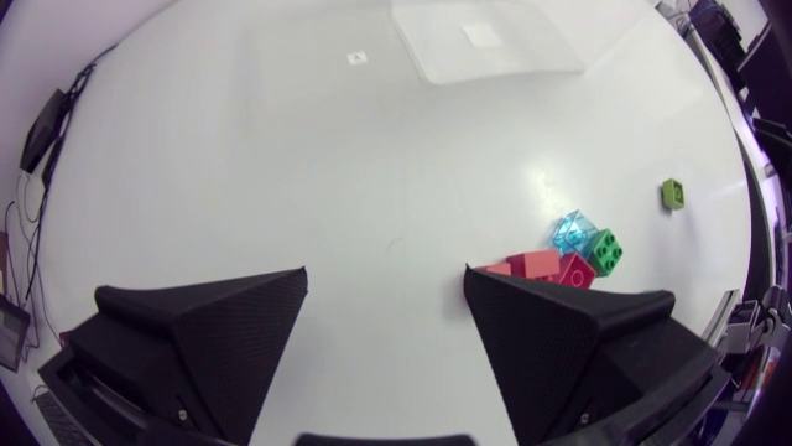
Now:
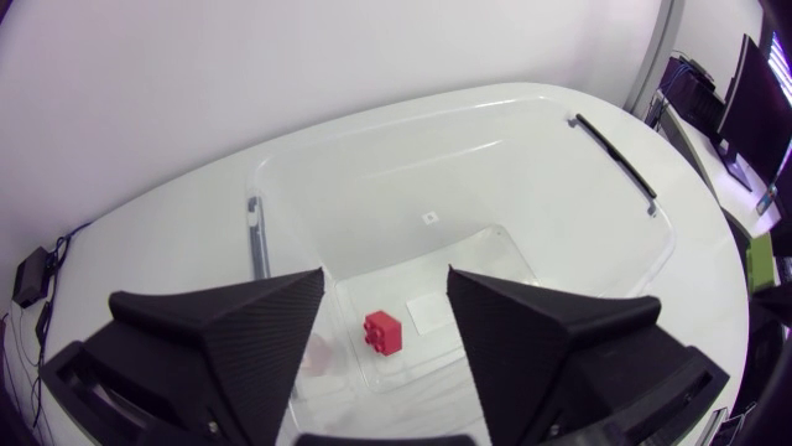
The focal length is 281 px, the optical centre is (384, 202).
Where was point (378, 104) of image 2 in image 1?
out of view
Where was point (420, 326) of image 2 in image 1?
[474, 44]
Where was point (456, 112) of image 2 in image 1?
out of view
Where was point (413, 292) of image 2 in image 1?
[466, 23]
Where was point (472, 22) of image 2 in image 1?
out of view
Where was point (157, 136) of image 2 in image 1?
out of view
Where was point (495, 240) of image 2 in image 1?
[533, 15]
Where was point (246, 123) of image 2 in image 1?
out of view
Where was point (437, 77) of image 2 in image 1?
out of view
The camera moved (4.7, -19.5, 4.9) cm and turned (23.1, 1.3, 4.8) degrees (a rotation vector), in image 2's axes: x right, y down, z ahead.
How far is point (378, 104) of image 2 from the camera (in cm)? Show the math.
Match in image 1: out of view, so can't triangulate
Depth by eye ≈ 53.2 cm
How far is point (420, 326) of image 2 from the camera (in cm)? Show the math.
Match in image 1: (474, 44)
Lens distortion: too large to triangulate
Depth by eye ≈ 27.2 cm
